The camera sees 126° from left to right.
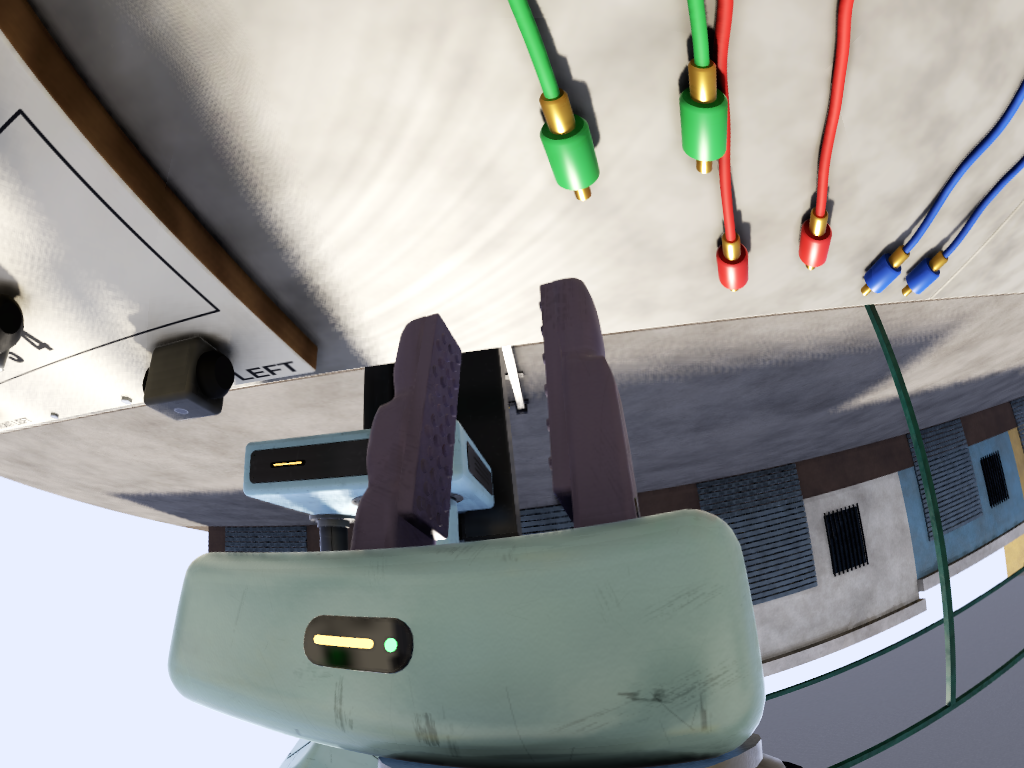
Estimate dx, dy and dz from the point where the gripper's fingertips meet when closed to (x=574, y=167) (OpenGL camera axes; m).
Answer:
(0.013, 0.055, -0.030)

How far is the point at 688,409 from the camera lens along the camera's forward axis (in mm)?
3376

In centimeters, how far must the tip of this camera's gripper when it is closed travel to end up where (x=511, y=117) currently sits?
7.8

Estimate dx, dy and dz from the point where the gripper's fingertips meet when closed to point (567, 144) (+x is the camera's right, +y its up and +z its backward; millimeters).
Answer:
(10, 59, -21)

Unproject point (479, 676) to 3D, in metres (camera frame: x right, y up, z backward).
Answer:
(-0.004, -0.035, -0.049)

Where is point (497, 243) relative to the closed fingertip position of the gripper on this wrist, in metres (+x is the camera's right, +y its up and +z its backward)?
(-0.015, 0.045, -0.091)

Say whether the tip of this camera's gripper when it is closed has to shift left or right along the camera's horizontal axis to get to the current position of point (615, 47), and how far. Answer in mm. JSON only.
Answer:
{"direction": "right", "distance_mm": 24}

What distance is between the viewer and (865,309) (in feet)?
6.821

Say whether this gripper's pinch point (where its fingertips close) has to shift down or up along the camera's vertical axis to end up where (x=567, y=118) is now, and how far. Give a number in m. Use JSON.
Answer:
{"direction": "up", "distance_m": 0.066}

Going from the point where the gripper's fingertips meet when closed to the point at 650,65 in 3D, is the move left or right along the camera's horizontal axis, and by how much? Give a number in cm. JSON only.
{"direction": "right", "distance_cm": 3.7}

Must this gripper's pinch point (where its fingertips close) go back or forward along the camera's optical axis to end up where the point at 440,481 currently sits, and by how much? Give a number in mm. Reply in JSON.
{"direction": "back", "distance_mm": 19}

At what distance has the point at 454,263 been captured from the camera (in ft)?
0.715

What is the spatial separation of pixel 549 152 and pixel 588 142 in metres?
0.014

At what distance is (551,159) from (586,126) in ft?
0.057

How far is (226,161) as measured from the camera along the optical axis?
0.137 m

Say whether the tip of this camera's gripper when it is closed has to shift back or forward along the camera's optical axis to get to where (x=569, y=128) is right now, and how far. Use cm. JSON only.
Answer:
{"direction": "forward", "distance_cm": 1.9}

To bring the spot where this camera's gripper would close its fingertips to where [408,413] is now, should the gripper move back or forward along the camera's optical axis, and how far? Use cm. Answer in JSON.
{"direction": "back", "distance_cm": 1.9}

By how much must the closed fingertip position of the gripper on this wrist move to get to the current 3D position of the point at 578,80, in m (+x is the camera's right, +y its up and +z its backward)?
(0.014, 0.081, -0.013)

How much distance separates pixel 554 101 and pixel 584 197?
0.048m

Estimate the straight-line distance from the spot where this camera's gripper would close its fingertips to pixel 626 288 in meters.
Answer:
0.151
